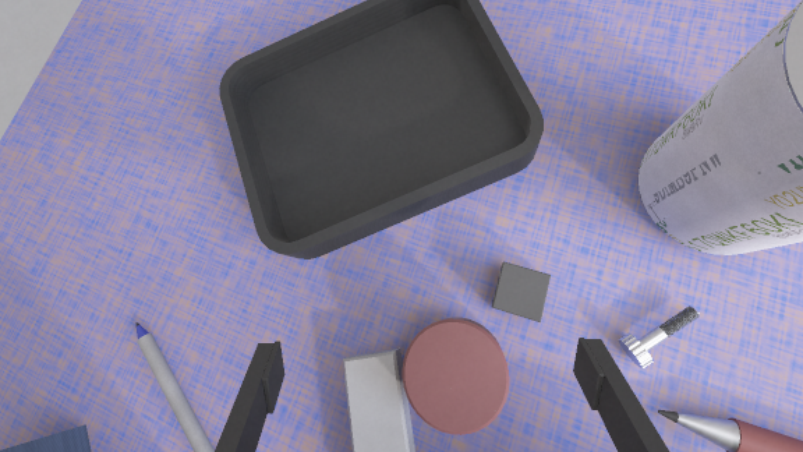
**Question:** What distance separates the pen at (176, 398) from the camera (cm)? Just the number.
**Answer:** 22.9

**Question:** With 20 cm more along my pointing direction, would I still be short of the tray at (377, 116)?
**Answer:** No.

**Question:** How far must the jaws travel forward to reach the level of the bolt (cm)? Just the number.
**Answer:** 3.5

**Question:** Is the pen at (176, 398) sitting left or right of the fingertips?
**Answer:** left

**Question:** The gripper needs to line up with the block at (522, 292); what side-to-side move does that take (cm)?
**Answer:** right 4.6

**Question:** Gripper aimed at the cylinder at (456, 375), within 5 cm?
**Answer:** Yes.

**Question:** how much do we translate the arm in the plane normal to the approach direction to target the block at (381, 431)
Report lengths in cm.
**Answer:** left 1.8, then down 6.7

